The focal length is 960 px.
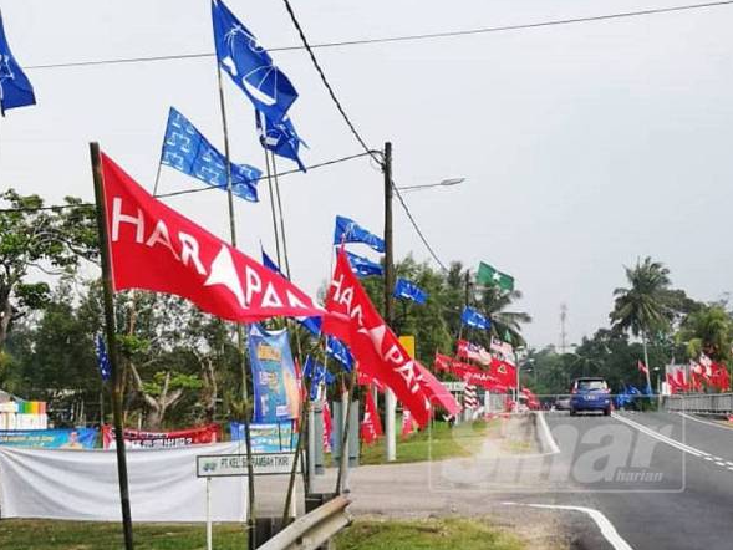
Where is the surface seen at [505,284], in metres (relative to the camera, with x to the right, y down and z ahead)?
(5.94, 0.40, 40.85)

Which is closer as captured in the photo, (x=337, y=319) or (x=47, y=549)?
(x=337, y=319)

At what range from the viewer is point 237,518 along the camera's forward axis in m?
11.9

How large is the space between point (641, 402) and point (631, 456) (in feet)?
148

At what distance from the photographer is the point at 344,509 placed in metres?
8.91

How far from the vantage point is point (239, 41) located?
29.9ft

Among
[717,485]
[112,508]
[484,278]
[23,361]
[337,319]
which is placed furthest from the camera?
[23,361]

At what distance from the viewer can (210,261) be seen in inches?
207

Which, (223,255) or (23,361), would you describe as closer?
(223,255)

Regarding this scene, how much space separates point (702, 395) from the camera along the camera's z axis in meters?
50.6

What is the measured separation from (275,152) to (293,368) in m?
2.59

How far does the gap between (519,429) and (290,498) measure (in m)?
29.6

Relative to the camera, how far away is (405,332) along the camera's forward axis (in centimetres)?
5063

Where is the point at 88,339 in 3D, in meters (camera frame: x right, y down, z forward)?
(-16.80, 3.88, 58.05)

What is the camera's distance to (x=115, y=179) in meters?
5.05

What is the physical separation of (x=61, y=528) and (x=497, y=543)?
6469 millimetres

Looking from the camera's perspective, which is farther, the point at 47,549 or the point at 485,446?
the point at 485,446

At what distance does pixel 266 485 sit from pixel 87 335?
4231 cm

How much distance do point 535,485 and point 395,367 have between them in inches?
411

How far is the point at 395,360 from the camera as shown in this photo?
27.5 feet

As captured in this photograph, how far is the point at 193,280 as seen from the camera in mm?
5148

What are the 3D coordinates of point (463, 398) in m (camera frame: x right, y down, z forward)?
(4.20, 5.35, 41.47)

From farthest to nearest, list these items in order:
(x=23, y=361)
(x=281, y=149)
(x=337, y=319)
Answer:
(x=23, y=361) > (x=281, y=149) > (x=337, y=319)
